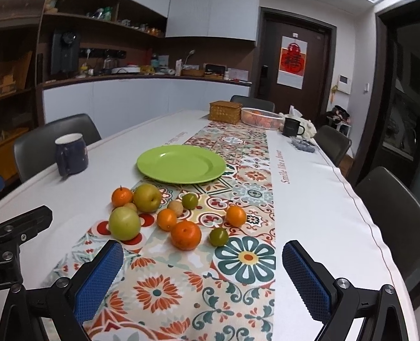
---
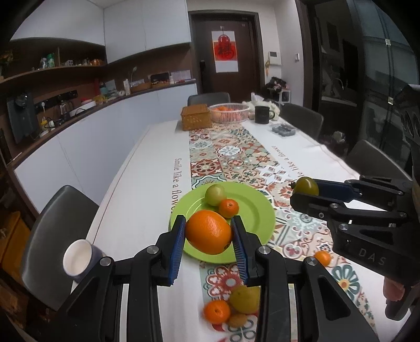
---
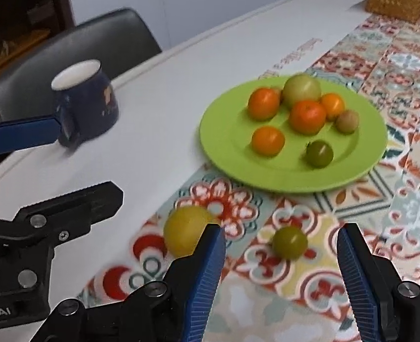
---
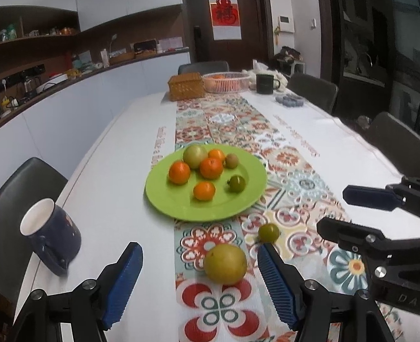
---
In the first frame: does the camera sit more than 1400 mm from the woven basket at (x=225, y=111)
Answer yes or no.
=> No
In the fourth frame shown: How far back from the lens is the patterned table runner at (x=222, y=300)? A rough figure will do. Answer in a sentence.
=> Along the camera's viewing axis, the patterned table runner at (x=222, y=300) is 194 mm out.
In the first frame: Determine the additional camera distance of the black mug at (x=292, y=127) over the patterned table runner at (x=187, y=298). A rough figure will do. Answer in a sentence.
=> The depth offset of the black mug at (x=292, y=127) relative to the patterned table runner at (x=187, y=298) is 749 mm.
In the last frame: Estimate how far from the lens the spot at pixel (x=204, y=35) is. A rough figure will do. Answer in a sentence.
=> The spot at pixel (x=204, y=35) appears at a camera distance of 1945 mm.
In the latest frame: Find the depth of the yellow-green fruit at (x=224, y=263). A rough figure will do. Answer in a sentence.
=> Seen from the camera, the yellow-green fruit at (x=224, y=263) lies at a depth of 193 mm.
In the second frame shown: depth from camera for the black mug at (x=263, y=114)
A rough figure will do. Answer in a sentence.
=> The camera sees the black mug at (x=263, y=114) at a depth of 815 mm.
